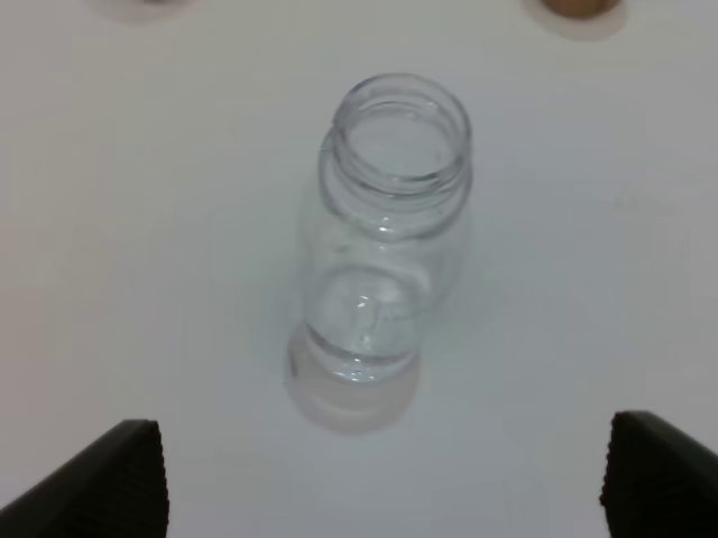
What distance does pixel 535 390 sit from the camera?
0.303 metres

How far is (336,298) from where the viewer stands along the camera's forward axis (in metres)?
0.317

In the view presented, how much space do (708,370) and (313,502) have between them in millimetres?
188

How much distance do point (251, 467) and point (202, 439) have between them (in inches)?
0.93

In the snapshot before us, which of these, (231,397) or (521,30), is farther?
(521,30)

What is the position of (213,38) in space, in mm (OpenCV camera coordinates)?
(-81, -127, 385)

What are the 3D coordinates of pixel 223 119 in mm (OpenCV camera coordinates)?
(-71, -76, 360)

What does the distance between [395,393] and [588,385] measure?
0.285ft

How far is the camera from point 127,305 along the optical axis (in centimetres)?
30.8

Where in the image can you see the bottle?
[381,248]

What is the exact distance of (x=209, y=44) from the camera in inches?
15.09

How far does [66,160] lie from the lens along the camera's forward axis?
0.340 meters

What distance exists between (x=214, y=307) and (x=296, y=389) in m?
0.054

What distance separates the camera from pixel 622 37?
16.26 inches

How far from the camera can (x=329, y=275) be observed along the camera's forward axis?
1.057 feet

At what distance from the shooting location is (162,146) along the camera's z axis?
349 millimetres
